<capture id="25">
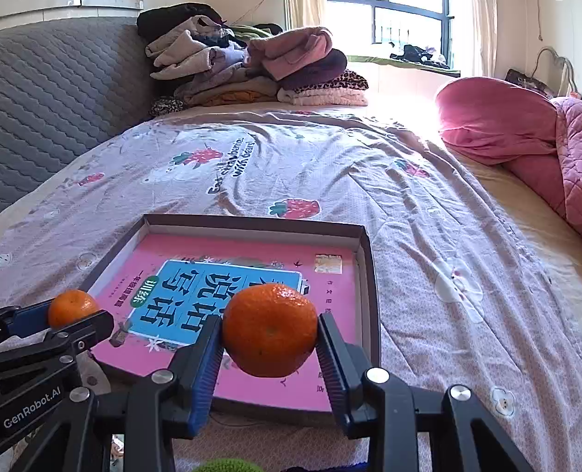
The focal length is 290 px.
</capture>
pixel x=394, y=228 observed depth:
0.387 m
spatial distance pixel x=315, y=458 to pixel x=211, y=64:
1.331 m
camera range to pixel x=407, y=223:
0.394 m
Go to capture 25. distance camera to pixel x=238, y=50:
1.197 m
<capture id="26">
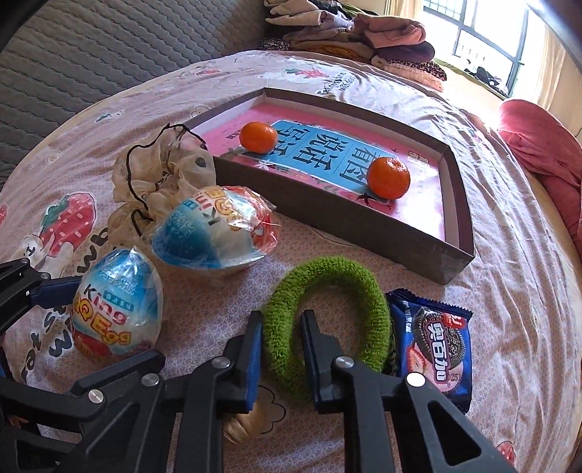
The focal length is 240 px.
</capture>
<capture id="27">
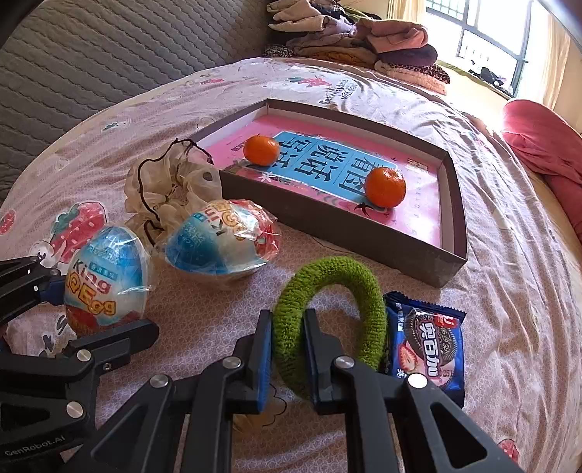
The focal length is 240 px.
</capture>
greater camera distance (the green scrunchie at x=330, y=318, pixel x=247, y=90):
Pixel x=247, y=90
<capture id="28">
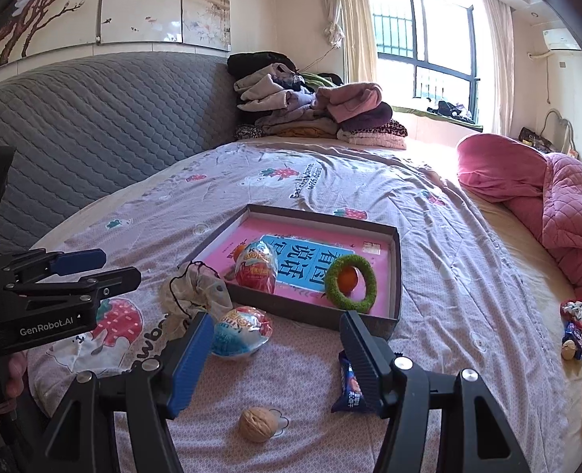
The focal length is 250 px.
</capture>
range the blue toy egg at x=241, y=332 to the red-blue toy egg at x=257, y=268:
0.103 m
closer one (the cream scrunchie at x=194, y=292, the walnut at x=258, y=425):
The walnut
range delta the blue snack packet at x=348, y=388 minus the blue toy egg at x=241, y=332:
-0.028 m
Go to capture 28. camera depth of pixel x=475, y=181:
0.665 m
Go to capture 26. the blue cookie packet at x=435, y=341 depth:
0.100 m
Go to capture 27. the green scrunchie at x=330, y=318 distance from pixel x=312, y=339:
0.052 m
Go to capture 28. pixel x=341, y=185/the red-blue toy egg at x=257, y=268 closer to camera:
The red-blue toy egg at x=257, y=268
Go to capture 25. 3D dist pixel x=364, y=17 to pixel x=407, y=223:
3.303 m
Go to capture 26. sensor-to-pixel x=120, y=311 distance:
0.080 m
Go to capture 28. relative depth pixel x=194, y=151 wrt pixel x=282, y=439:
0.931 m
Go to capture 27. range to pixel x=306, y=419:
0.102 m
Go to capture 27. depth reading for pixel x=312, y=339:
0.092 m
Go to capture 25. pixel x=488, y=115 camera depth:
0.571 m
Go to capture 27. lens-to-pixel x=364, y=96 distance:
0.488 m
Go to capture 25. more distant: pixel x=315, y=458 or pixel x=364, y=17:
Pixel x=364, y=17
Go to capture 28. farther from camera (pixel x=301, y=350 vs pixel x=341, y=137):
Pixel x=341, y=137
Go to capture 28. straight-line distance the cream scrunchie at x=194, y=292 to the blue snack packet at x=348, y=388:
0.203 m
